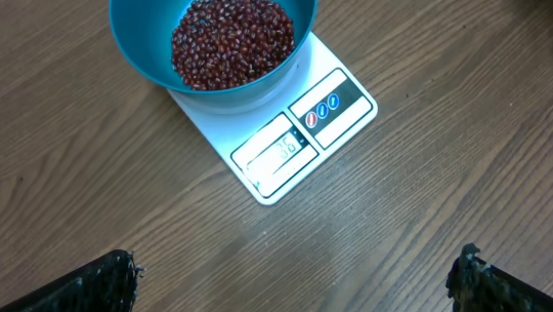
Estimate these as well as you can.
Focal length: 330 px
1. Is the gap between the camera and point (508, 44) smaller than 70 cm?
yes
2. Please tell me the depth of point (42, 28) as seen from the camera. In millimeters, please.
approx. 399 mm
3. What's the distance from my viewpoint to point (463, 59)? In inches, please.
approx. 13.7 in
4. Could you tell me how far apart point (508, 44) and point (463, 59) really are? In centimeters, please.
approx. 5.5 cm
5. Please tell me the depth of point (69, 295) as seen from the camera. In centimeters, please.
approx. 7.3 cm
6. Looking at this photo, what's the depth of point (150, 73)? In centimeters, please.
approx. 27.0 cm
